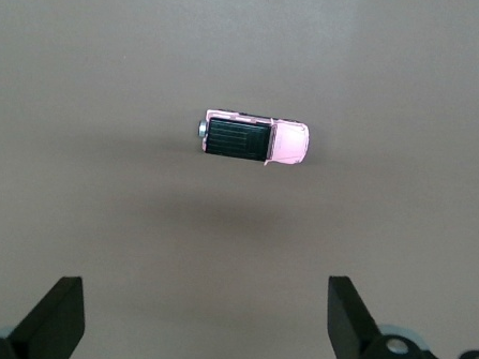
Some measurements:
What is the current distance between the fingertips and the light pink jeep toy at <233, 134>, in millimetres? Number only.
311
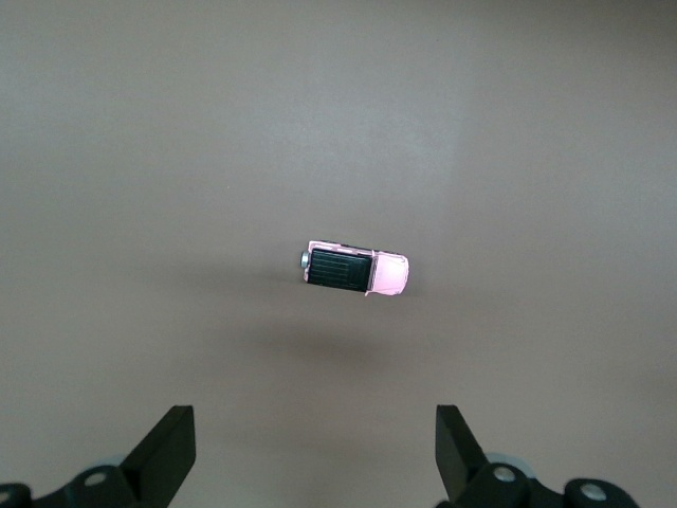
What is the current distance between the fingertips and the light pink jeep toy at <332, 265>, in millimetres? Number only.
310
